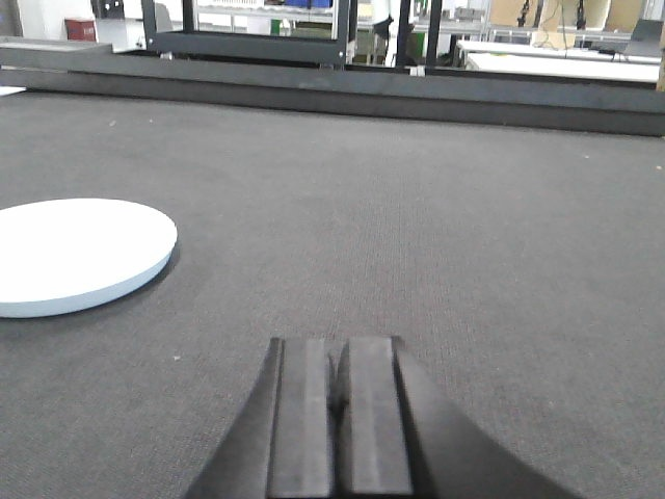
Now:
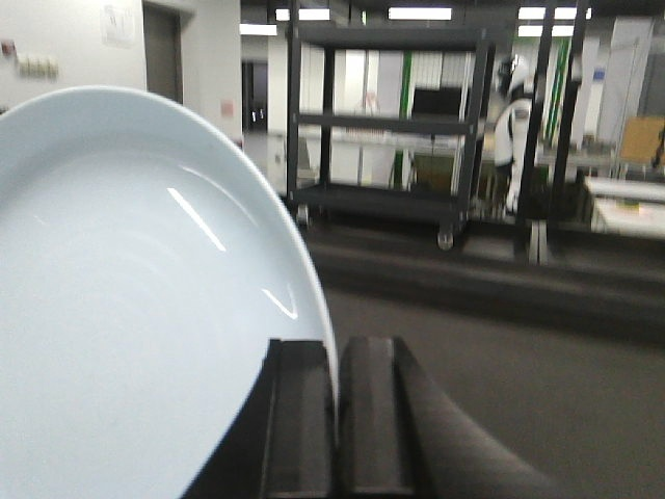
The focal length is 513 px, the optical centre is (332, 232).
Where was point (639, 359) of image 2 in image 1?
[513, 134]
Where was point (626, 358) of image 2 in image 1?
[501, 134]
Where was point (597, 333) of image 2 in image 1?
[475, 122]
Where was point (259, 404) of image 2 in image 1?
on the gripper
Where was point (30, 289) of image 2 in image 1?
out of view
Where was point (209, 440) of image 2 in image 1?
out of view
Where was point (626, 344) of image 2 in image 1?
[500, 127]
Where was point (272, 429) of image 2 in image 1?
on the gripper
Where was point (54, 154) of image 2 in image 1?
out of view
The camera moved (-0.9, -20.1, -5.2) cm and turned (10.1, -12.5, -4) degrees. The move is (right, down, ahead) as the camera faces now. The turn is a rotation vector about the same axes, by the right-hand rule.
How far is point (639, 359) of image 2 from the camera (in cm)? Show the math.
In image 1: (513, 134)
Lens distortion: small
Without the rotation = (513, 134) rotated by (-10.1, 12.5, 4) degrees = (651, 238)
Disparity in y = 238 - 359 = -121 px
Pixels from centre = 238 - 232 = 6 px
Depth = (focal length * move down - pixels from centre * move ahead) / disparity = (513 * (-20.1) - 6 * (-5.2)) / (-121) = (-10311.3 - (-31.2)) / (-121) = -10280.1 / (-121) = 85.0 cm
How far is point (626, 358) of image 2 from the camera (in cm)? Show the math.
In image 1: (501, 134)
Lens distortion: small
Without the rotation = (501, 134) rotated by (-10.1, 12.5, 4) degrees = (637, 238)
Disparity in y = 238 - 358 = -120 px
Pixels from centre = 238 - 232 = 6 px
Depth = (focal length * move down - pixels from centre * move ahead) / disparity = (513 * (-20.1) - 6 * (-5.2)) / (-120) = (-10311.3 - (-31.2)) / (-120) = -10280.1 / (-120) = 85.7 cm
